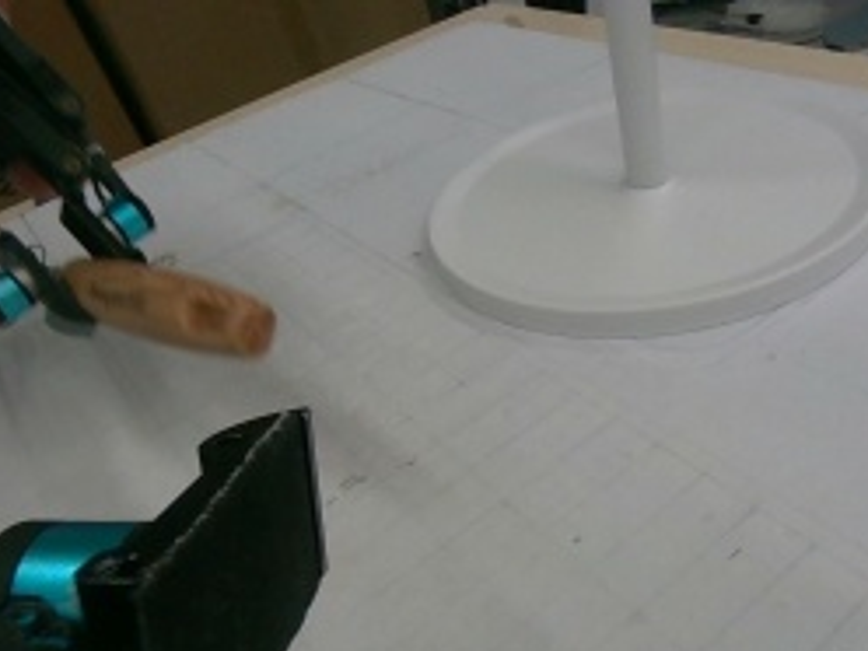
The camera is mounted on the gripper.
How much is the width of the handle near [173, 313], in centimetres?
2.1 cm
